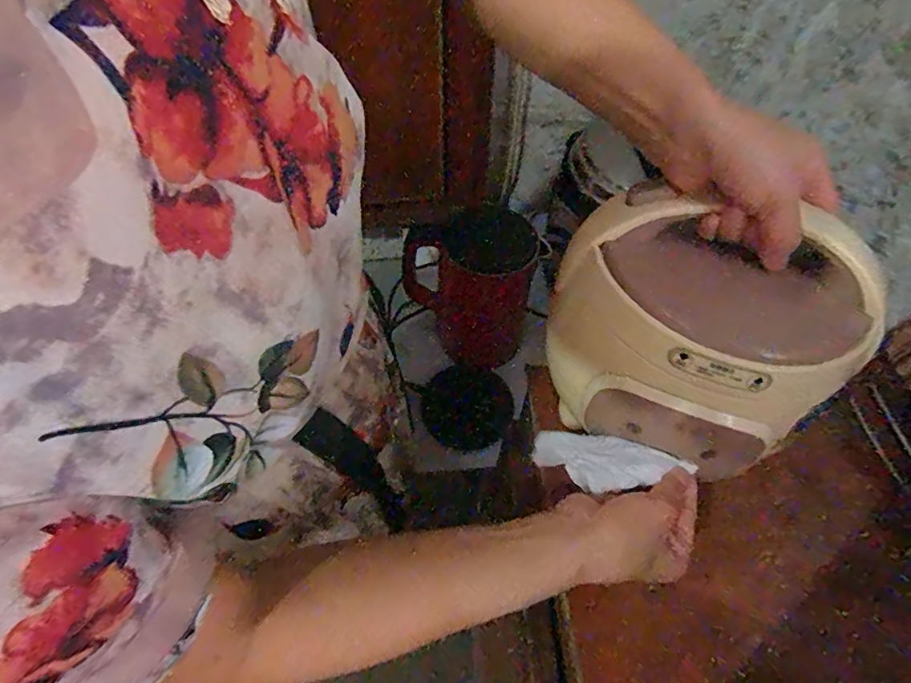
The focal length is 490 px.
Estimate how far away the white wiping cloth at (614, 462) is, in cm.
38.6
